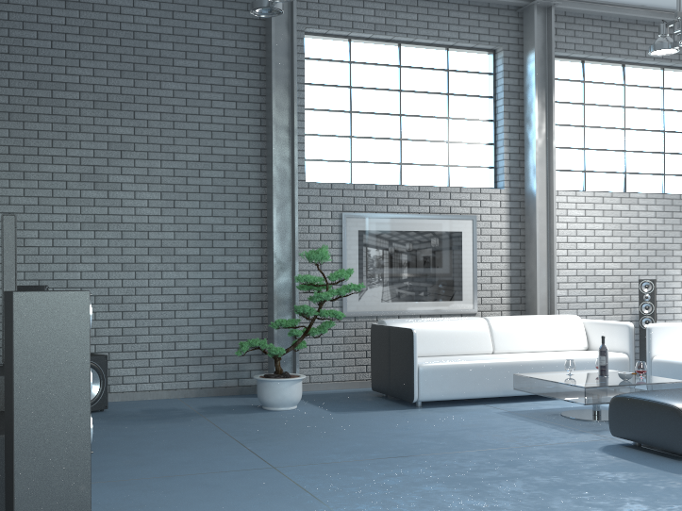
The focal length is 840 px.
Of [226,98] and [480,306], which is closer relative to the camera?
[226,98]

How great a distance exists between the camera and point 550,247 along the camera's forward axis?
8.76 metres

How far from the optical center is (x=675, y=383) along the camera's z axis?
6249 millimetres

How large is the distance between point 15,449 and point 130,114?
5318 millimetres

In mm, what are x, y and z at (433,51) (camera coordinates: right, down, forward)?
(958, -2124, 8814)

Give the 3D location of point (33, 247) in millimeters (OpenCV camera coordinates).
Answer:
(-2652, -70, 7107)

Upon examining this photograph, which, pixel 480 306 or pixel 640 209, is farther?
pixel 640 209

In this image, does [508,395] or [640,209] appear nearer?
[508,395]

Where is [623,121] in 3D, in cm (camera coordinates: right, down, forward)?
(319, -152, 968)

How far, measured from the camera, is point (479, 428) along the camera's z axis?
5.99 m

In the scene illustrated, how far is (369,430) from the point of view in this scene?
5915 millimetres

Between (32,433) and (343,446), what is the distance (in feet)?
9.90

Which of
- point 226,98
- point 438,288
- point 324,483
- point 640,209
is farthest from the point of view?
point 640,209

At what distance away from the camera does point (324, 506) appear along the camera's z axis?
393 centimetres

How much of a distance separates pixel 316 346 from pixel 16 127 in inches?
132

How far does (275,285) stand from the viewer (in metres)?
7.59

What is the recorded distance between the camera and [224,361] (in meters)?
7.69

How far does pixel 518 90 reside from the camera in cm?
895

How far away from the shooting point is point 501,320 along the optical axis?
7960mm

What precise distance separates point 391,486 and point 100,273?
3.97 m

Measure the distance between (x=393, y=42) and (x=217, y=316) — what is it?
333cm

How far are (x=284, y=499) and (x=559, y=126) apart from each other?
6494mm

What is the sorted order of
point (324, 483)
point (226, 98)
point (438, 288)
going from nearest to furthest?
point (324, 483) → point (226, 98) → point (438, 288)
